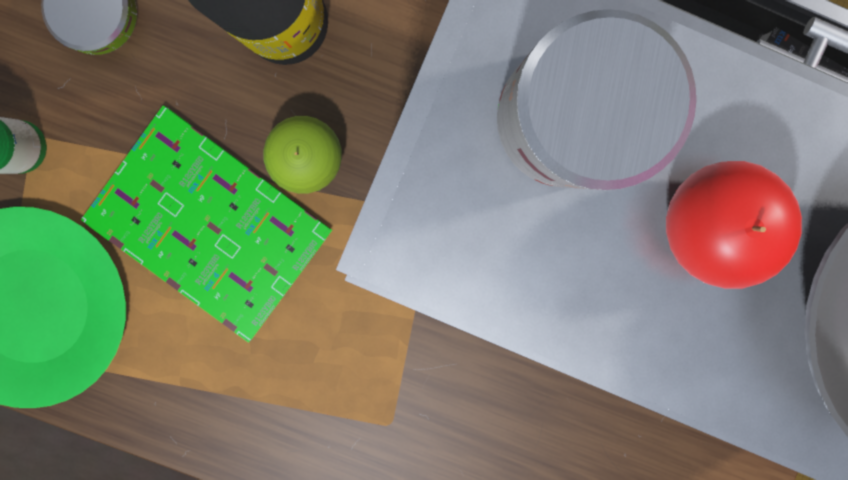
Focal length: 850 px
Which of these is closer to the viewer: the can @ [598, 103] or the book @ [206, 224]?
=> can
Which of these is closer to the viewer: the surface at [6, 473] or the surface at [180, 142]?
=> surface at [180, 142]
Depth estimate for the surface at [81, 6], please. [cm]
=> 83.1
